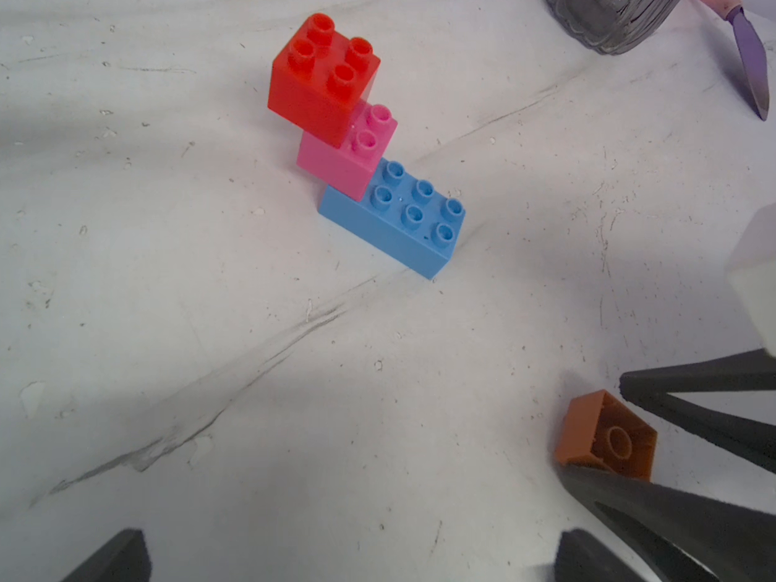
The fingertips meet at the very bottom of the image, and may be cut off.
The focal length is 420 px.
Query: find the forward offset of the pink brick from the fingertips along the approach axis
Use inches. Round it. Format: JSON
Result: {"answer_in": 5}
